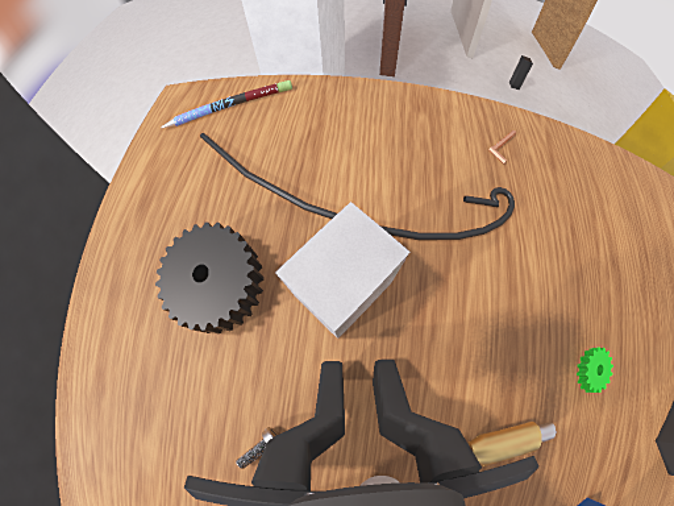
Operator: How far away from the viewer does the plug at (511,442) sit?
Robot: The distance from the camera to the plug at (511,442) is 0.103m.
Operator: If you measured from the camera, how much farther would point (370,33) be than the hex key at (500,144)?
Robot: How much farther point (370,33) is than the hex key at (500,144) from the camera: 1.547m.
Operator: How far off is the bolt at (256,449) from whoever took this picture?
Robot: The camera depth at the bolt at (256,449) is 0.115m.
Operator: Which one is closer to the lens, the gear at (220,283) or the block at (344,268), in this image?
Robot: In the depth comparison of the gear at (220,283) and the block at (344,268), the closer one is the block.
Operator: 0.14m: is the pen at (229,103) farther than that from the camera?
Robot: Yes
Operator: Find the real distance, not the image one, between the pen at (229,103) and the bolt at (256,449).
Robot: The bolt at (256,449) lies at a distance from the pen at (229,103) of about 0.224m.
